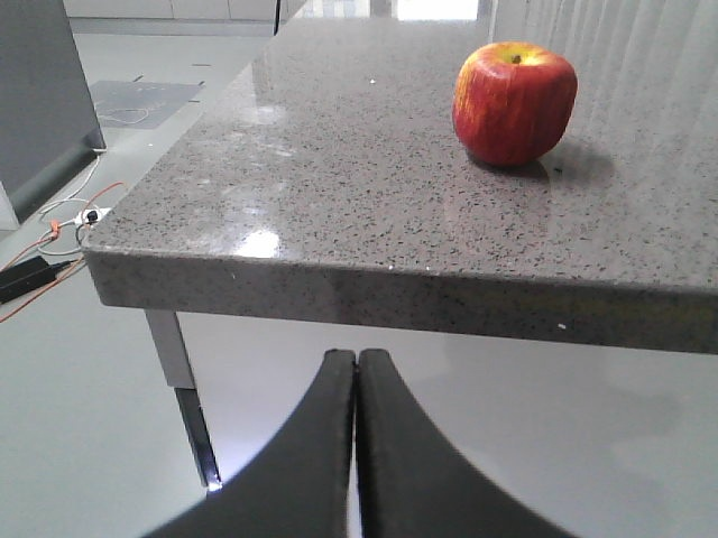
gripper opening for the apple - 2.7in
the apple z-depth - 12.1in
